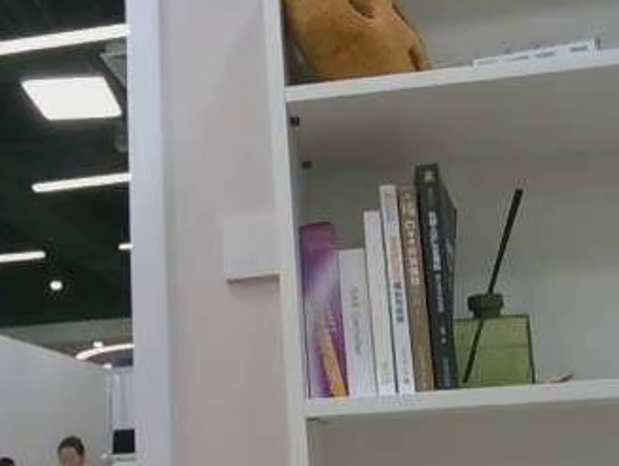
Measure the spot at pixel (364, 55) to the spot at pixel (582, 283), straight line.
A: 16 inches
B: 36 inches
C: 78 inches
A
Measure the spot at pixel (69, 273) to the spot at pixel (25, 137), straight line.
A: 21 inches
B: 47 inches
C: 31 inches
B
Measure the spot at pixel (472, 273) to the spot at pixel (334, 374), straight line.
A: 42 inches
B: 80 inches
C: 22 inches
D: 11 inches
D
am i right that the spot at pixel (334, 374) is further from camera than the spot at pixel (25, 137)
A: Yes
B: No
B
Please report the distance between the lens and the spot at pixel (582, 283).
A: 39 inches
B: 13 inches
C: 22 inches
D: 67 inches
A
